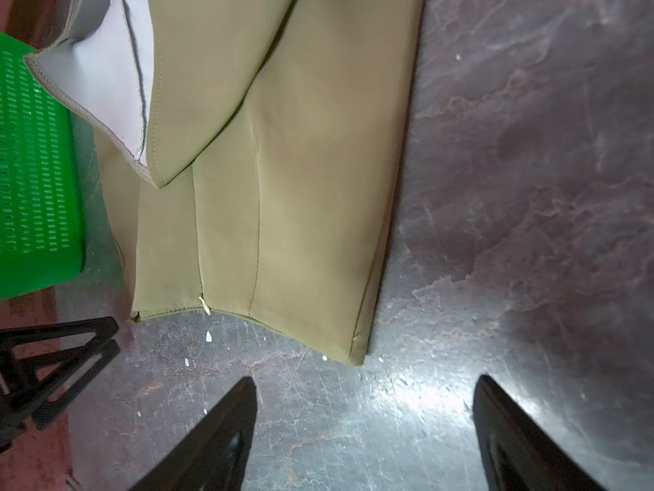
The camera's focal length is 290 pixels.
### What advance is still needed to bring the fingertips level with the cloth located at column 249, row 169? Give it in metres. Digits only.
0.119

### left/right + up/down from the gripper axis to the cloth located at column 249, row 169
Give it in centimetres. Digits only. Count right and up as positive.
(-6.9, 3.8)

